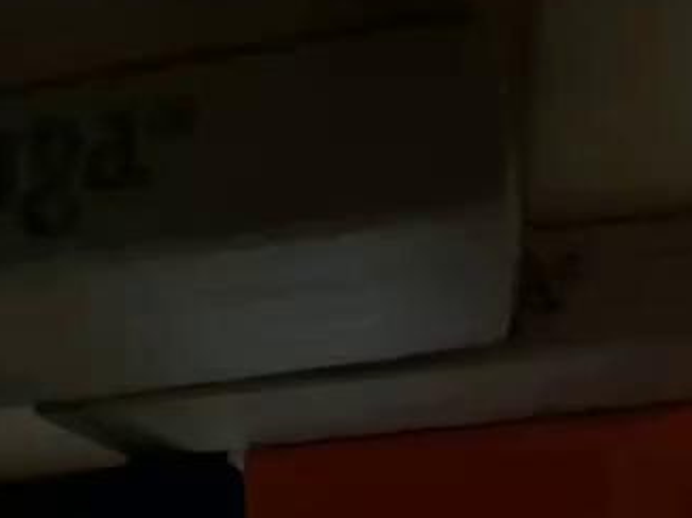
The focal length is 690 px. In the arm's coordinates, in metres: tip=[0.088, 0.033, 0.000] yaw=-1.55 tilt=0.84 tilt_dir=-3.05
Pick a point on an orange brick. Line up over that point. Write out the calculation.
Orange brick: at (493, 504)
Going straight down, the gripper lands at: (462, 371)
Offset right in the picture ≈ -0.001 m
Offset up in the picture ≈ 0.017 m, ignoring height (the point only appears below the landing spot because of the viewpoint)
Picture right, in the arm's axes = (cos(yaw), sin(yaw)) = (cos(-1.55), sin(-1.55)) = (0.021, -1.000)
Picture up, in the arm's axes = (-sin(yaw), cos(yaw)) = (1.000, 0.021)
Move = offset right × picture right + offset up × picture up = -0.001 × (0.021, -1.000) + 0.017 × (1.000, 0.021) = (0.017, 0.001) m
Goal = tip + move = (0.088, 0.033) + (0.017, 0.001) = (0.105, 0.034) m
Distance to move = √(0.017² + 0.001²) = 0.017 m
Lined up before moving (within 0.02 m)? 0.017 < 0.02, so yes
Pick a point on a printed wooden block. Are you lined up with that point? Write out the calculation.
Printed wooden block: at (122, 175)
Going straight down, the gripper lands at: (462, 371)
Offset right in the picture ≈ -0.029 m
Offset up in the picture ≈ 0.072 m
Picture right, in the arm's axes = (cos(yaw), sin(yaw)) = (cos(-1.55), sin(-1.55)) = (0.021, -1.000)
Picture up, in the arm's axes = (-sin(yaw), cos(yaw)) = (1.000, 0.021)
Move = offset right × picture right + offset up × picture up = -0.029 × (0.021, -1.000) + 0.072 × (1.000, 0.021) = (0.071, 0.031) m
Goal = tip + move = (0.088, 0.033) + (0.071, 0.031) = (0.159, 0.064) m
Distance to move = √(0.071² + 0.031²) = 0.077 m
Lined up (within 0.02 m)? 0.077 ≥ 0.02, so no
